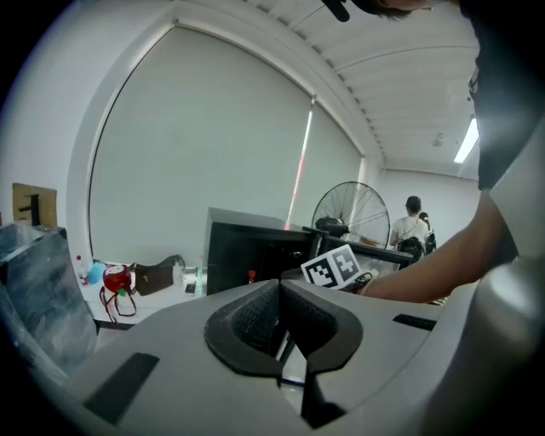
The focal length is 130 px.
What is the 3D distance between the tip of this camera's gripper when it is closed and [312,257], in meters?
0.395

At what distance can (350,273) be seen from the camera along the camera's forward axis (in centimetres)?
19.2

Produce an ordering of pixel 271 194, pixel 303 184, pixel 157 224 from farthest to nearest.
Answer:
1. pixel 303 184
2. pixel 271 194
3. pixel 157 224

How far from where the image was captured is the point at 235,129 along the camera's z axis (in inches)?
35.53

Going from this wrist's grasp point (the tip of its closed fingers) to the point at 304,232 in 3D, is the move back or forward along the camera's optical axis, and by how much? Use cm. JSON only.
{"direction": "forward", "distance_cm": 34.9}

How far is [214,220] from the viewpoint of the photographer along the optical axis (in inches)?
11.78

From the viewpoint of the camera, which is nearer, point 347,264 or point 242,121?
point 347,264

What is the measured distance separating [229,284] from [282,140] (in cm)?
129.6

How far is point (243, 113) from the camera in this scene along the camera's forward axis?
2.930 feet

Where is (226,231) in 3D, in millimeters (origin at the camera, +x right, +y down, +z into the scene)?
(-125, 35, 306)

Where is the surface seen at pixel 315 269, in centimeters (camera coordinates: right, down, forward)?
(6.8, 9.2, 21.2)

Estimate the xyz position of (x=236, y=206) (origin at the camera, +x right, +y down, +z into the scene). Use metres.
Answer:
(-0.344, -0.090, 1.066)

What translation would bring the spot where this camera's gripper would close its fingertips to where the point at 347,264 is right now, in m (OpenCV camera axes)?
(0.114, 0.029, 0.090)

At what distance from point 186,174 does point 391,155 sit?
3.793 metres

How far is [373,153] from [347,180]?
100.3 centimetres

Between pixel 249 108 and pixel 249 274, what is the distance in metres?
1.258

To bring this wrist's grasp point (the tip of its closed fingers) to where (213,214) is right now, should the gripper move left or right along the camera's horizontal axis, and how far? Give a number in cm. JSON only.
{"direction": "left", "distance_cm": 21.9}

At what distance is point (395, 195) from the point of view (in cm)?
240.6

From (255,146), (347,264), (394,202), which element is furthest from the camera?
(394,202)

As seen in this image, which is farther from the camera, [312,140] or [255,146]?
[312,140]

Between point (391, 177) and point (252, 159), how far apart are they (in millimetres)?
3381

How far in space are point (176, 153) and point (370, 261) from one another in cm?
125.7

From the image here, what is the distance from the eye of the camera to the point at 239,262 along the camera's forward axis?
675mm

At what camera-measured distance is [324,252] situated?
0.432 m

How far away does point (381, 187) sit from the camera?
8.727 ft

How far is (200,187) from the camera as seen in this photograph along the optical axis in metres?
0.870
